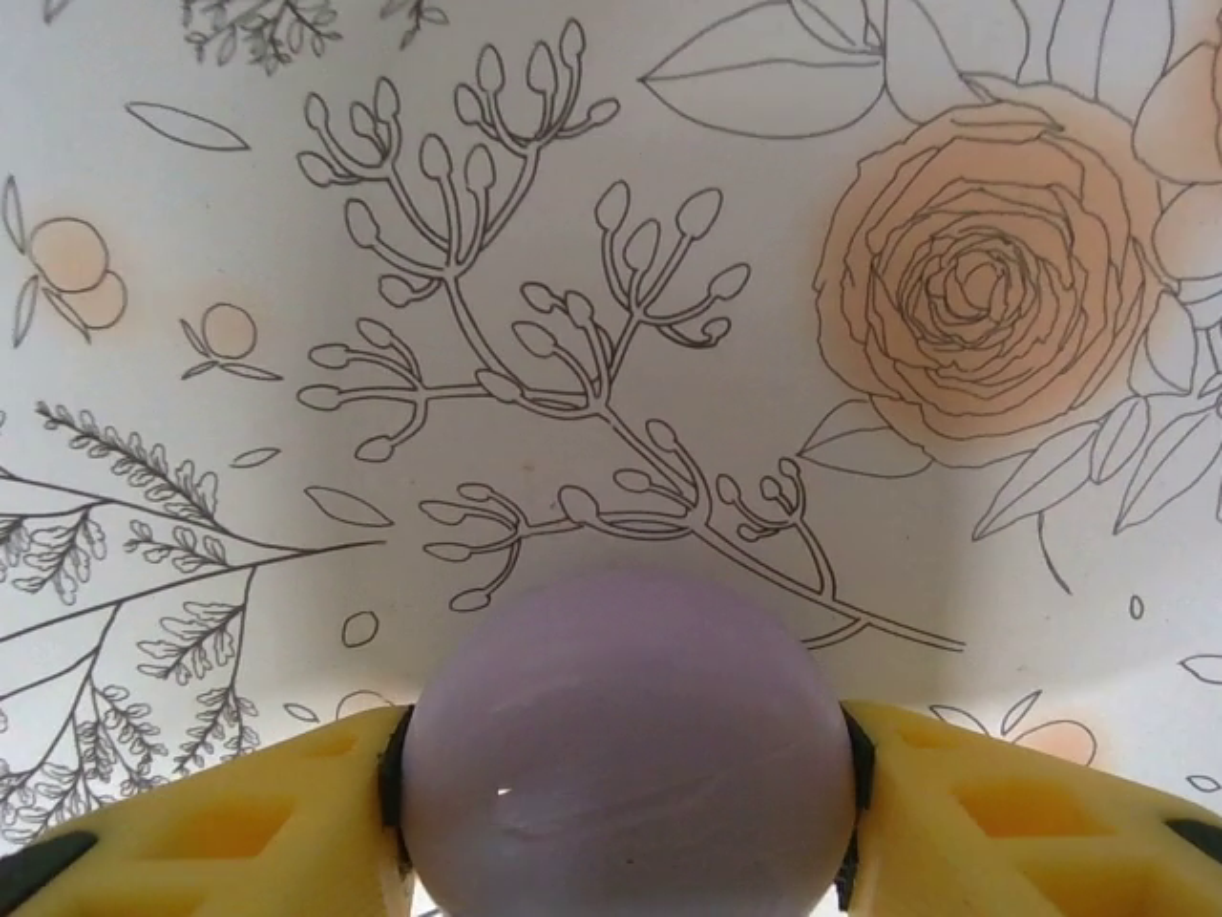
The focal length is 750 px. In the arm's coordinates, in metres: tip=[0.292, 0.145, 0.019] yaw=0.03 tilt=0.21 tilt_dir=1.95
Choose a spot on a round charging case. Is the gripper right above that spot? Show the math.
Round charging case: at (627, 746)
Where the gripper would land: (625, 742)
Error right in the picture ≈ 0.001 m
Error up in the picture ≈ 0.010 m
Picture right, in the arm's axes = (cos(yaw), sin(yaw)) = (cos(0.03), sin(0.03)) = (1.000, 0.030)
Picture up, in the arm's axes = (-sin(yaw), cos(yaw)) = (-0.030, 1.000)
Move = error right · picture right + error up · picture up = 0.001 · (1.000, 0.030) + 0.010 · (-0.030, 1.000) = (0.001, 0.010) m
Target = tip + move = (0.292, 0.145) + (0.001, 0.010) = (0.293, 0.155) m
Length of the move = √(0.001² + 0.010²) = 0.010 m
Lined up (within 0.02 m)? 0.010 < 0.02, so yes
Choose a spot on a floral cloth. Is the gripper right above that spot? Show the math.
Floral cloth: at (573, 287)
Where the gripper would land: (625, 742)
Error right in the picture ≈ -0.005 m
Error up in the picture ≈ 0.055 m
Picture right, in the arm's axes = (cos(yaw), sin(yaw)) = (cos(0.03), sin(0.03)) = (1.000, 0.030)
Picture up, in the arm's axes = (-sin(yaw), cos(yaw)) = (-0.030, 1.000)
Move = error right · picture right + error up · picture up = -0.005 · (1.000, 0.030) + 0.055 · (-0.030, 1.000) = (-0.007, 0.055) m
Target = tip + move = (0.292, 0.145) + (-0.007, 0.055) = (0.285, 0.200) m
Length of the move = √((-0.007)² + 0.055²) = 0.055 m
Lined up (within 0.02 m)? 0.055 ≥ 0.02, so no
